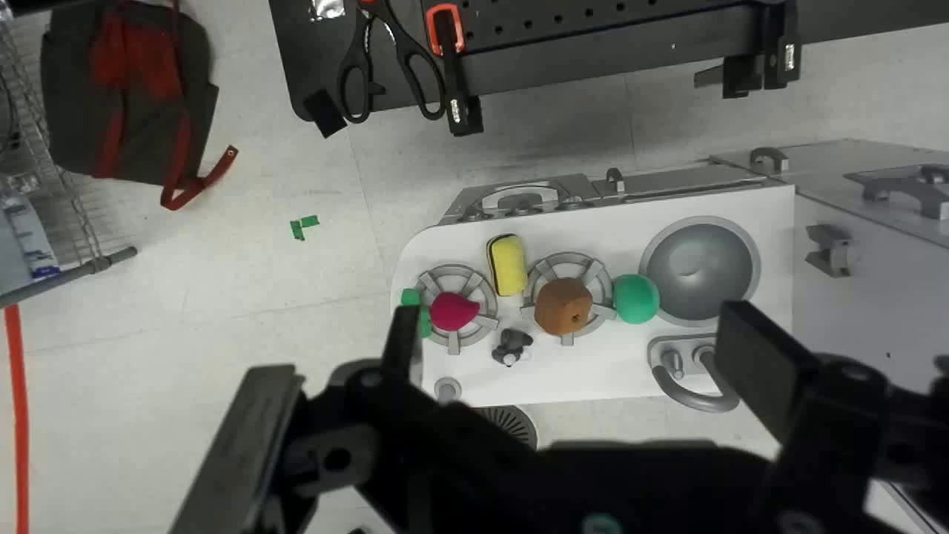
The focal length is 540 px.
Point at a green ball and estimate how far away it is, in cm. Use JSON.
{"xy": [635, 299], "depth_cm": 74.7}
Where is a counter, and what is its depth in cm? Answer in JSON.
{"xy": [616, 374], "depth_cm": 85.0}
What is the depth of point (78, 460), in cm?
162.1
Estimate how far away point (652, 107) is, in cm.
114.1
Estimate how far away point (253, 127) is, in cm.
123.5
